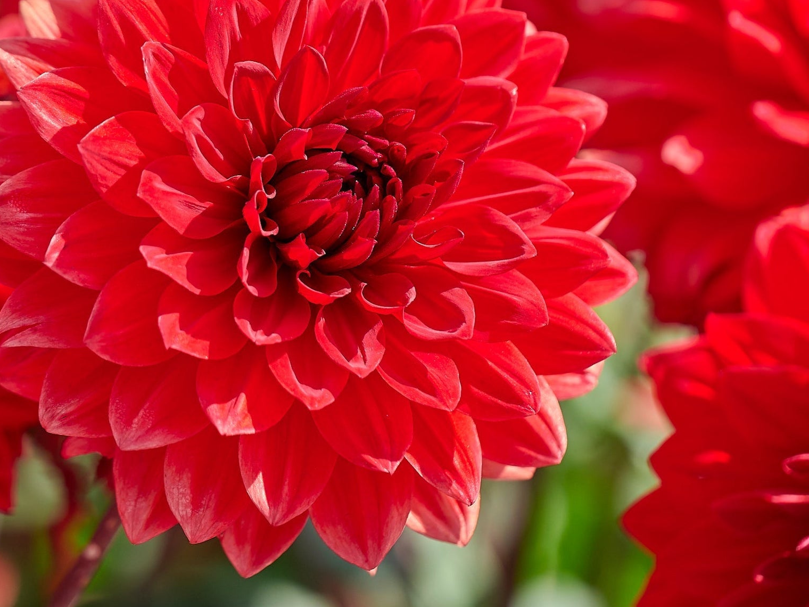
How wide is the pink-tinged petal at pixel x=286, y=465, for grasping purposes? 0.015 m
